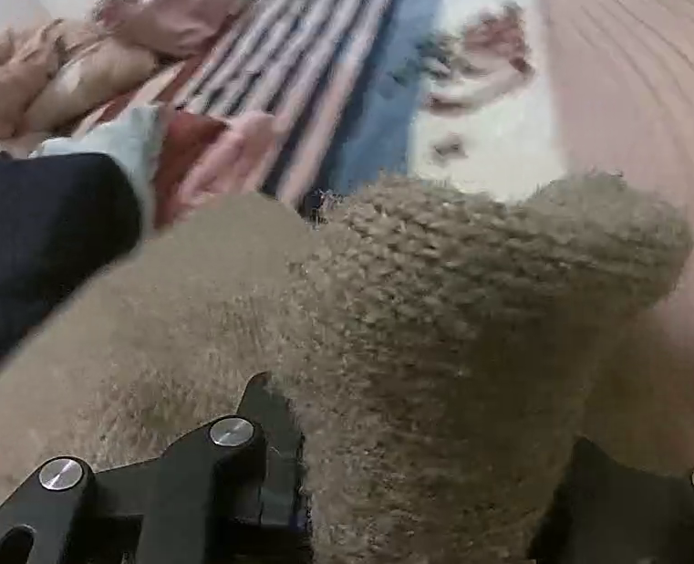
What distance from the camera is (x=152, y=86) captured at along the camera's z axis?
1003 mm

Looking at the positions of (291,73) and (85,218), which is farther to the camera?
(291,73)

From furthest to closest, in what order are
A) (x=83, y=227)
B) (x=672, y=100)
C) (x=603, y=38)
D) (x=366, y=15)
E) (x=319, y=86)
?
(x=366, y=15)
(x=319, y=86)
(x=83, y=227)
(x=603, y=38)
(x=672, y=100)

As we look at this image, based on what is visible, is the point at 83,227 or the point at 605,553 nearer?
the point at 605,553

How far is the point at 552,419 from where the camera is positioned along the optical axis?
2.87 inches

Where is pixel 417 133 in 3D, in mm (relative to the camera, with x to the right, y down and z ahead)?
(59, -124, 458)

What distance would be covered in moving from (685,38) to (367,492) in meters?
0.29

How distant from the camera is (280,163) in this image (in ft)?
1.75

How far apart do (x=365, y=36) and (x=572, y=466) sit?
73.1 centimetres

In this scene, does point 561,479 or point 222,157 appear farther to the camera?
point 222,157

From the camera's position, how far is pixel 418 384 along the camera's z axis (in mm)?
69

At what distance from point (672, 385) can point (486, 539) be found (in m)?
0.14

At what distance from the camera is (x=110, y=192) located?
422 millimetres

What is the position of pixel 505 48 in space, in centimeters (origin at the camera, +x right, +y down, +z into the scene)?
(15.4, -22.3, 49.6)

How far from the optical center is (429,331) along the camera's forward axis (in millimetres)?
66

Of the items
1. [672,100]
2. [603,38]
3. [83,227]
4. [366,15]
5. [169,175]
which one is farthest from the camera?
[366,15]

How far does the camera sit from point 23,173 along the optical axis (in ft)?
1.49

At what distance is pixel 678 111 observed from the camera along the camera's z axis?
222mm

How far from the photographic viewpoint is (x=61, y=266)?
0.39 meters

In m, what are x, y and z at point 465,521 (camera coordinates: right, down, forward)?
(0.016, 0.035, 0.075)

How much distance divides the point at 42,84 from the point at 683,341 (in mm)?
1184

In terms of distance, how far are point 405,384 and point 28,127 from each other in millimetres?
1170

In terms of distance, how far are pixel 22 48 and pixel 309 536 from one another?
1.29 metres
